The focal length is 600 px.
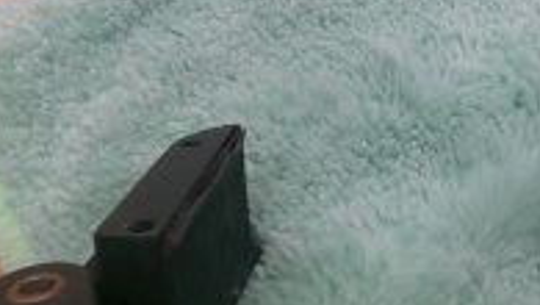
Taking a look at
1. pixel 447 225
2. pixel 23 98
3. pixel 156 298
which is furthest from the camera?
pixel 23 98

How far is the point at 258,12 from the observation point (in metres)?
0.12

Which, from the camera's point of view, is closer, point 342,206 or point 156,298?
point 156,298

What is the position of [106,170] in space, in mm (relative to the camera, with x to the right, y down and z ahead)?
(-25, 3, 100)

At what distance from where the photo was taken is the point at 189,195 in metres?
0.08

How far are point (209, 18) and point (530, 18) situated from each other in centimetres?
6.4

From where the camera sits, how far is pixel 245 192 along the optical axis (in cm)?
9.2

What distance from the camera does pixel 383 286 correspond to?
0.291 feet

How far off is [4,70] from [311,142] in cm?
6.1

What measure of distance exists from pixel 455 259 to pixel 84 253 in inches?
2.19

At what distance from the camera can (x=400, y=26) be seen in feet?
0.37

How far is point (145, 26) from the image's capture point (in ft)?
0.38

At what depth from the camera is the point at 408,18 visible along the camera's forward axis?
11.5 centimetres

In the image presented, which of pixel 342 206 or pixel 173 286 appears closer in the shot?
pixel 173 286

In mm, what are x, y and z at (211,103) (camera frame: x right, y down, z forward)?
(-9, -8, 105)

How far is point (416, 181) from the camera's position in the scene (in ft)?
0.32
